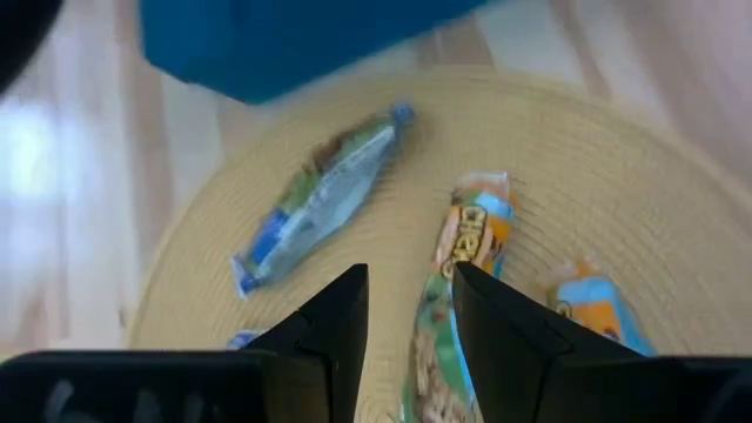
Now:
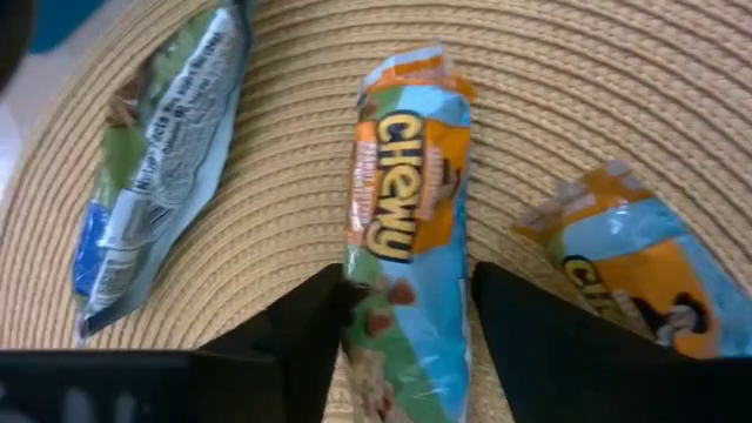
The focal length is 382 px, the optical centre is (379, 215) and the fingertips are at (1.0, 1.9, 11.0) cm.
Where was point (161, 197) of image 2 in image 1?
[315, 217]
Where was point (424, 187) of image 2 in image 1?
[480, 248]
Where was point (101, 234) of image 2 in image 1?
[279, 230]
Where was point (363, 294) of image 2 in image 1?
[434, 298]
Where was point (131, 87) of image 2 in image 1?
[324, 152]
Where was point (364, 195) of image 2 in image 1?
[446, 244]
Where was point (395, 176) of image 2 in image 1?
[465, 238]
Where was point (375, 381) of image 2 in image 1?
[429, 349]
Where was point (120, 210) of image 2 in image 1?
[293, 220]
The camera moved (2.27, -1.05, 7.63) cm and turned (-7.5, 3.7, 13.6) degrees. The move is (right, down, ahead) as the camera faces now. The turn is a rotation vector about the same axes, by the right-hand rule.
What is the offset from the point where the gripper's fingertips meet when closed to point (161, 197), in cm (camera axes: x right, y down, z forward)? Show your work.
Same point in image 1: (315, 217)
Lens distortion: small
Without the rotation = (315, 217) rotated by (7.5, -3.7, -13.6) degrees = (285, 185)
Disparity in x = 285 - 161 = 124 px
Pixels from centre = 285 - 379 = -94 px
Depth = (focal length · move right - pixels from centre · move ahead) / disparity = (382 · 2.27 - (-94) · 7.63) / 124 = (867.14 - (-717.22)) / 124 = 1584.36 / 124 = 12.8 cm
Right of the camera = (x - centre x) · depth / focal length = (161 - 379) · 12.8 / 382 = -7.3 cm
Down from the camera = (y - centre y) · depth / focal length = (197 - 215) · 12.8 / 382 = -0.6 cm
Offset = (right, down, depth) - fingertips = (-7.3, -0.6, 12.8) - (1.0, 1.9, 11.0) = (-8.3, -2.5, 1.8) cm
Would closing now pinch that exact spot? no
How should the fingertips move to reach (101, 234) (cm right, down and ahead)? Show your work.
Same point in image 1: (279, 230)
Lens distortion: small
Without the rotation = (279, 230) rotated by (7.5, -3.7, -13.6) degrees = (253, 207)
Disparity in x = 253 - 101 = 152 px
Pixels from centre = 253 - 379 = -126 px
Depth = (focal length · move right - pixels from centre · move ahead) / disparity = (382 · 2.27 - (-126) · 7.63) / 152 = (867.14 - (-961.38)) / 152 = 1828.52 / 152 = 12.0 cm
Right of the camera = (x - centre x) · depth / focal length = (101 - 379) · 12.0 / 382 = -8.7 cm
Down from the camera = (y - centre y) · depth / focal length = (234 - 215) · 12.0 / 382 = 0.6 cm
Offset = (right, down, depth) - fingertips = (-8.7, 0.6, 12.0) - (1.0, 1.9, 11.0) = (-9.7, -1.3, 1.0) cm
Would closing now pinch that exact spot? no
